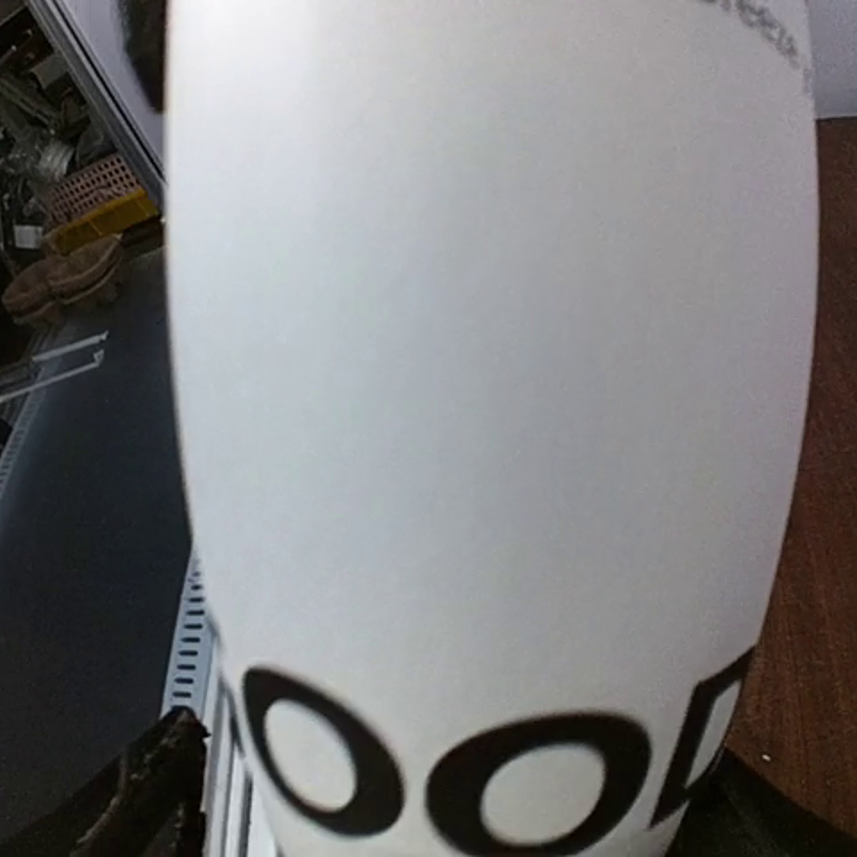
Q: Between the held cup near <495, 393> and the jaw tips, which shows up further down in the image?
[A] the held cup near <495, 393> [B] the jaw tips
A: B
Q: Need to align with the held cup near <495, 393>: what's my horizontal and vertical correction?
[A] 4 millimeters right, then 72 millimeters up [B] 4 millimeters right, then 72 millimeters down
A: A
